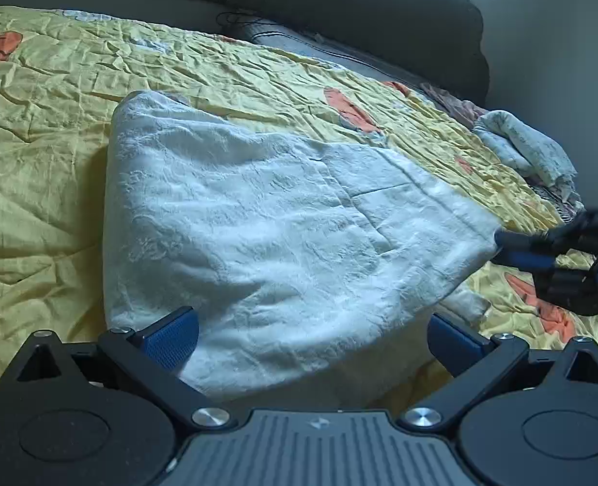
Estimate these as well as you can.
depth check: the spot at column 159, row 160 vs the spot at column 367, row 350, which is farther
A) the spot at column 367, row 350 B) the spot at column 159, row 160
B
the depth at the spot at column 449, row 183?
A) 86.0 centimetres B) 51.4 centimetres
B
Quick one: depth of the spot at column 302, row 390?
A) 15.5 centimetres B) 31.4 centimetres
A
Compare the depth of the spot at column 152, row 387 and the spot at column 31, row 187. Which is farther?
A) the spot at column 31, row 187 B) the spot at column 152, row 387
A
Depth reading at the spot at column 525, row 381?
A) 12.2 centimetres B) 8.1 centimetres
B
